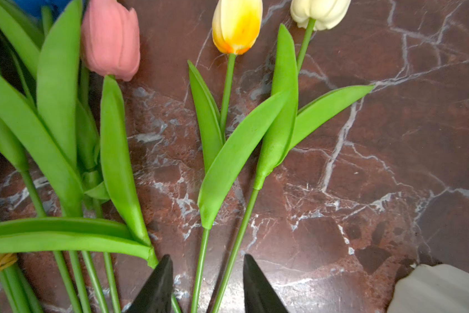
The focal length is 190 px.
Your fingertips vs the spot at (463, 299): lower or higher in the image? higher
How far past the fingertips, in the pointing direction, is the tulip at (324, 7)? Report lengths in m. 0.09 meters
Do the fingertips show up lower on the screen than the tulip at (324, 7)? yes
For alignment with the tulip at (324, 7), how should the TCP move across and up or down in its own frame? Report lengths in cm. 8 centimeters to the right, then 12 centimeters up
